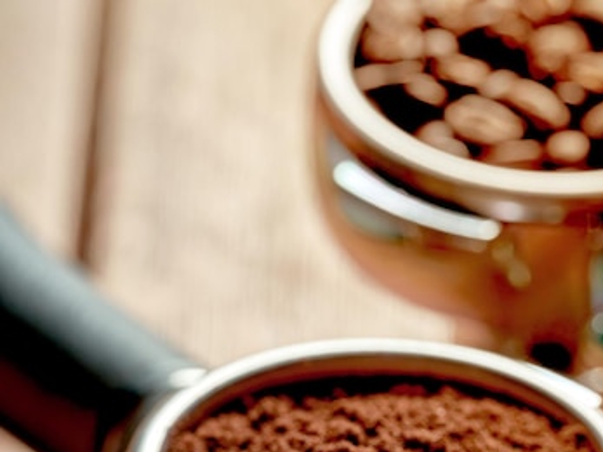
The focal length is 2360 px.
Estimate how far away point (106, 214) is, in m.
0.446
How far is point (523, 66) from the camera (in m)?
0.373
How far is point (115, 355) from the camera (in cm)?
32.6
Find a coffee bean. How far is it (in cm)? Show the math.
Pixel: (483, 120)
Edges: (445, 112), (525, 129)
Size in pixels = sqrt((525 - 445)^2 + (129 - 112)^2) = 82 px
Actual size ≈ 1.2 cm
Distance from the camera = focal length * actual size / size in pixels = 2360 * 1.2 / 82 = 34.5 cm
